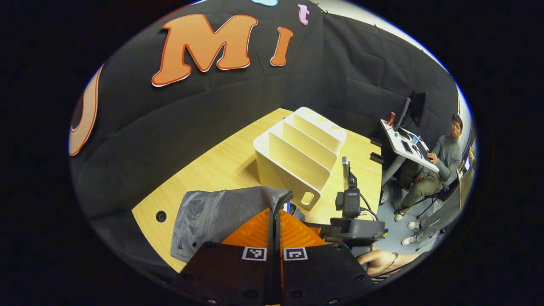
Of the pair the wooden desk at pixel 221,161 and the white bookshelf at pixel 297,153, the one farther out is the wooden desk.
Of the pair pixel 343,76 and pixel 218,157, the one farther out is pixel 343,76.
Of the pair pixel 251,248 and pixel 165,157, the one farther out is pixel 165,157.
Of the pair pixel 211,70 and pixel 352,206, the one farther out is pixel 211,70.
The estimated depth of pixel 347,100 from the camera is 105.5 cm.
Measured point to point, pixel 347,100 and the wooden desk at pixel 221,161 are 122.9 cm apart.
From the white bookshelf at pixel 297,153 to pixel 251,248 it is 35.8 cm.
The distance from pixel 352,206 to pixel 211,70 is 58.3 cm.
